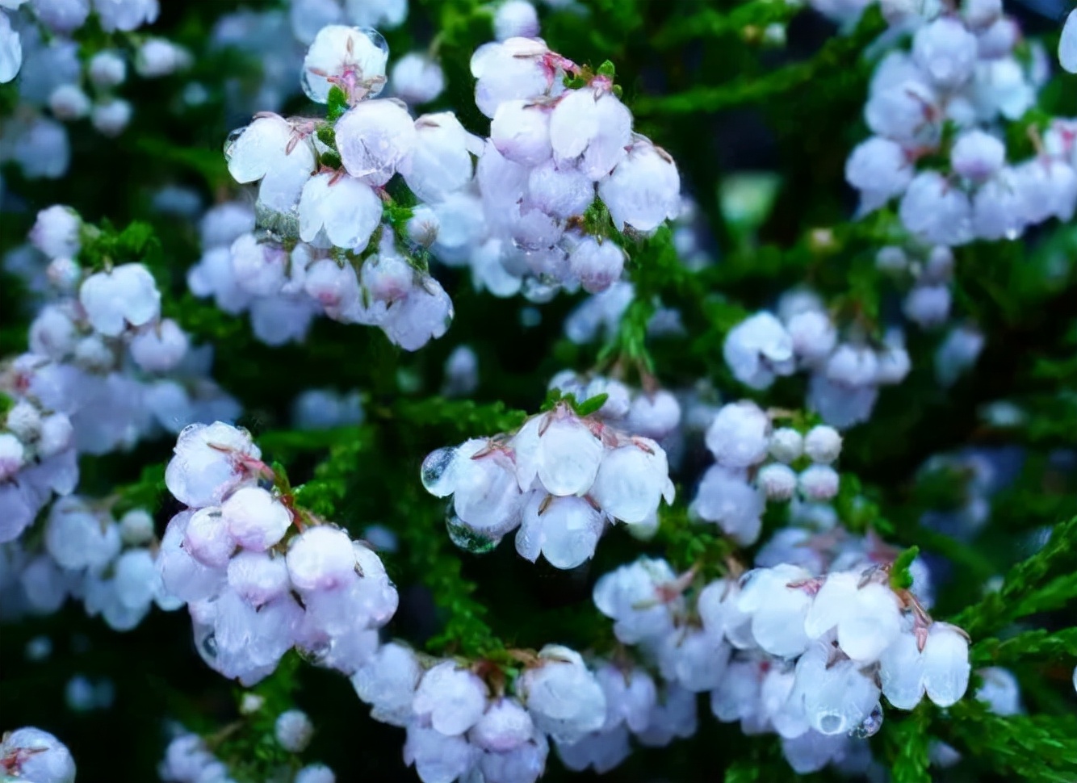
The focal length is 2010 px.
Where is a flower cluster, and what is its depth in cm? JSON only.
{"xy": [792, 645], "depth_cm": 8.6}
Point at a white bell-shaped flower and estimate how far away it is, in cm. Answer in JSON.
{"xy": [376, 140], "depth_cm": 8.2}
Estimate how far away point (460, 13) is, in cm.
11.0
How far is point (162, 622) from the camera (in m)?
0.121
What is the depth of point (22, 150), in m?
0.119
